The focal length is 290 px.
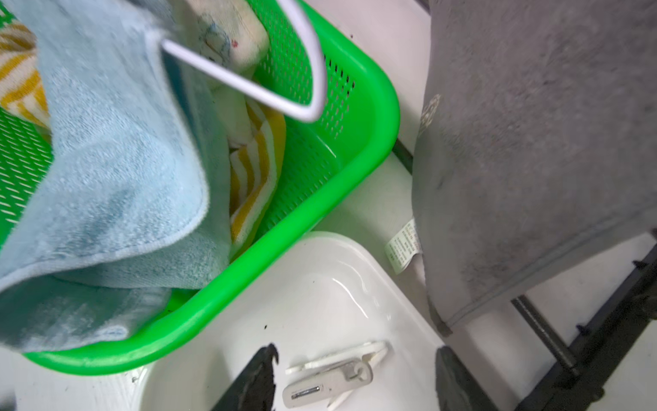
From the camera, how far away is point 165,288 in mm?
199

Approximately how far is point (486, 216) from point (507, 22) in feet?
0.424

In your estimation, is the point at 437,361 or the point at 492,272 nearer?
the point at 437,361

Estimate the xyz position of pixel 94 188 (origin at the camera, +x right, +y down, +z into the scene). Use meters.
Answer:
(-0.144, -0.010, 0.193)

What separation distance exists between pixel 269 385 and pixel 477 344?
21.9cm

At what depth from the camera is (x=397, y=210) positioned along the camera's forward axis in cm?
28.5

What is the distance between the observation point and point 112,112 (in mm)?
221

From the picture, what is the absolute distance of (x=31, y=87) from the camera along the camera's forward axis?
0.791ft

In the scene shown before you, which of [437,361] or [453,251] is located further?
[453,251]

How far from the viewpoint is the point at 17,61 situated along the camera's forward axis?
0.238 m

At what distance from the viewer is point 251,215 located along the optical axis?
0.801 feet

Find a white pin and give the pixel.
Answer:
(341, 357)

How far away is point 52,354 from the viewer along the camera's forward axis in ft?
0.497

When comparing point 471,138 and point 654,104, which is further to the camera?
point 471,138

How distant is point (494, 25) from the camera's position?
203mm

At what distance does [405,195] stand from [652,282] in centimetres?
24.6

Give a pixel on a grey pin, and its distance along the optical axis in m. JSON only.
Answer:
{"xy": [327, 383], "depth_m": 0.199}

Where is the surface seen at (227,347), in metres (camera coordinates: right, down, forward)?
(-0.077, 0.103, 0.236)

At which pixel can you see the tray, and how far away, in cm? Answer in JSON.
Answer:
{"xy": [301, 289], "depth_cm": 25.3}

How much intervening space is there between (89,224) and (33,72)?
16.3 centimetres
